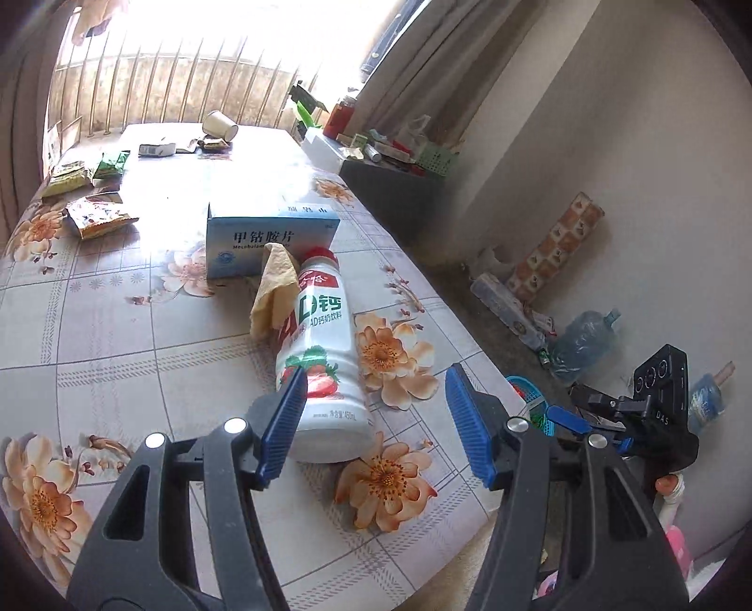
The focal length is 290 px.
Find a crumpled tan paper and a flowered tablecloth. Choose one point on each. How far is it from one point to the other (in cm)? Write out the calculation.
Crumpled tan paper: at (273, 292), depth ~ 18.9 cm
Flowered tablecloth: at (141, 339), depth ~ 17.3 cm
Gap in the image plane ~ 12.4 cm
Depth gap = 18.9 - 17.3 = 1.6 cm
Straight-line distance = sqrt(gap in the image plane**2 + depth gap**2) = sqrt(12.4**2 + 1.6**2) = 12.5 cm
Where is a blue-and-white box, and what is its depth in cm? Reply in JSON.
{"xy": [268, 245], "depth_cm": 21.7}
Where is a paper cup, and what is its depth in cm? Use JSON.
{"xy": [219, 125], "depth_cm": 54.3}
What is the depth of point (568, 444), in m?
0.07
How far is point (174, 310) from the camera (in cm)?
20.6
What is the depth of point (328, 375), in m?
0.17
